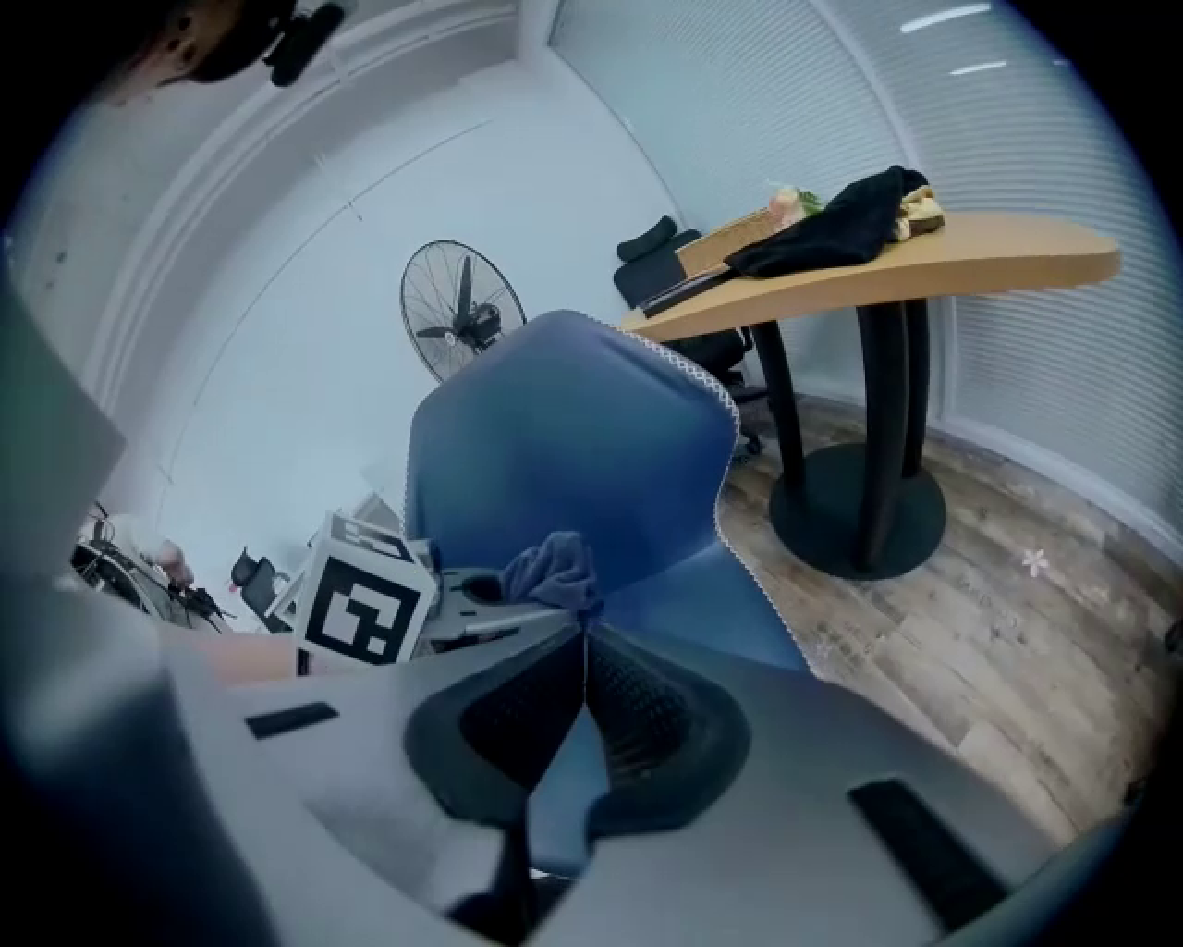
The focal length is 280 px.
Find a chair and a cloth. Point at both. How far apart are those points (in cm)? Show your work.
Chair: at (573, 470), depth: about 33.0 cm
Cloth: at (549, 566), depth: about 21.3 cm
Difference across the image: about 8.1 cm
Depth difference = 33.0 - 21.3 = 11.7 cm
Total distance = sqrt(difference across the image^2 + depth difference^2) = sqrt(8.1^2 + 11.7^2) = 14.2 cm
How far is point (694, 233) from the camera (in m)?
1.02
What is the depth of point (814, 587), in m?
0.59
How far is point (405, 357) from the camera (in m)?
1.20
